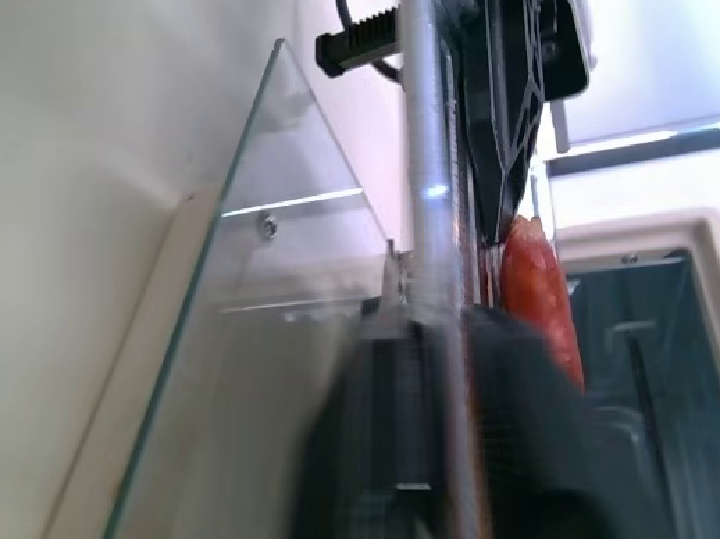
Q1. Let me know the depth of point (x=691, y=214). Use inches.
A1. 9.9 in

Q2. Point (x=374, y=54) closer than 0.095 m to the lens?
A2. no

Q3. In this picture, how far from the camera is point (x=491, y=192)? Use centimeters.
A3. 10.6 cm

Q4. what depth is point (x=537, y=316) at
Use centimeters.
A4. 11.4 cm

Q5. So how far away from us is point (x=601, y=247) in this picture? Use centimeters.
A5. 28.3 cm

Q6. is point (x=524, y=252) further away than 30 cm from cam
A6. no

